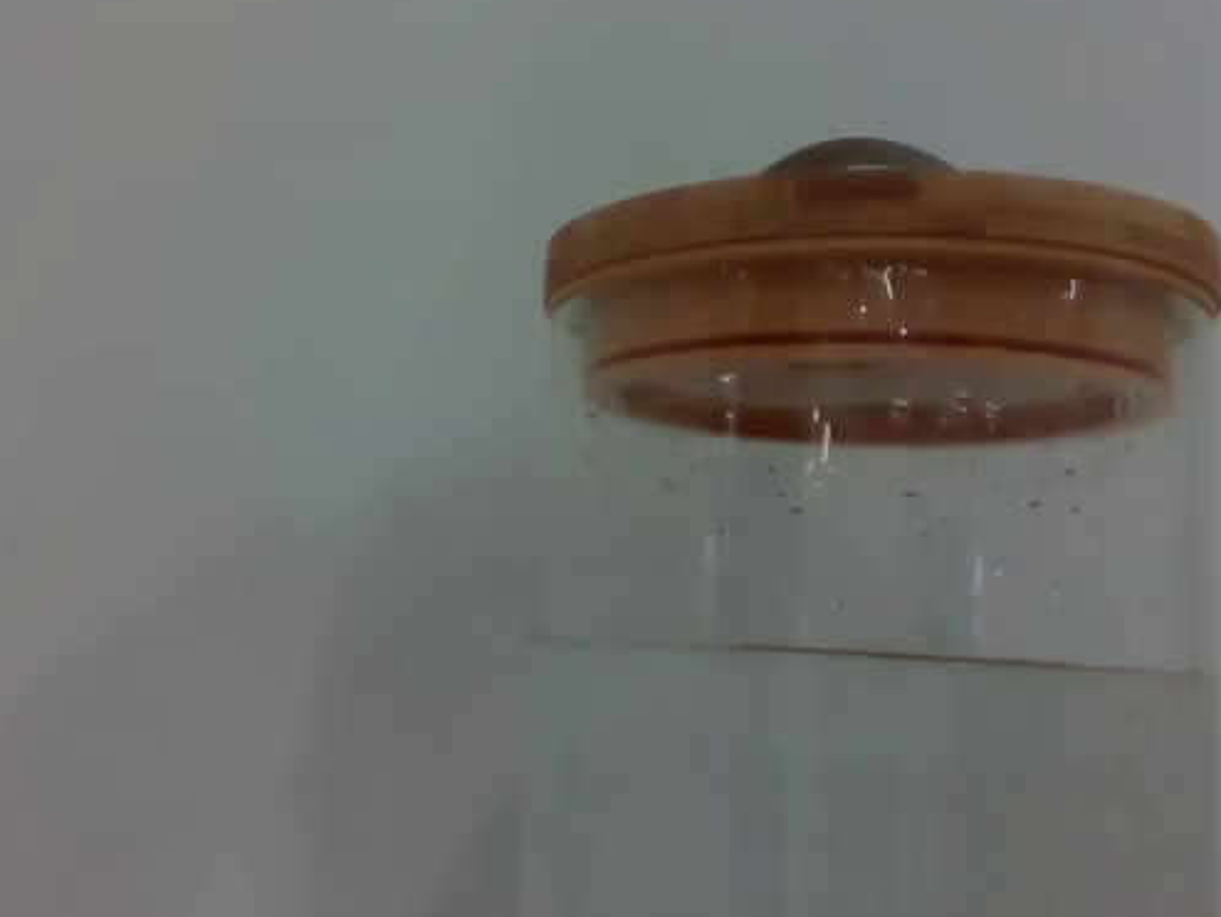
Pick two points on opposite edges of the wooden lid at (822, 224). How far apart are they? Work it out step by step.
True span ≈ 12.7 cm
Edge pixels: (569, 224), (1207, 226)
Apparent span = sqrt((1207 - 569)^2 + (226 - 224)^2) = 638 px
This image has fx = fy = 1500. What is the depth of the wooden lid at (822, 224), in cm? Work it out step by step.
Depth = focal length * true span / apparent span = 1500 * 12.7 / 638 = 29.9 cm
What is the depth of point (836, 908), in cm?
29.8
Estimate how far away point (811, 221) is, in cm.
28.4
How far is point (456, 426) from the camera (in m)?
0.451
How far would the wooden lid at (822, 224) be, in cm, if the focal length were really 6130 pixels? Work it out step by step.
Depth = focal length * true span / apparent span = 6130 * 12.7 / 638 = 122.0 cm
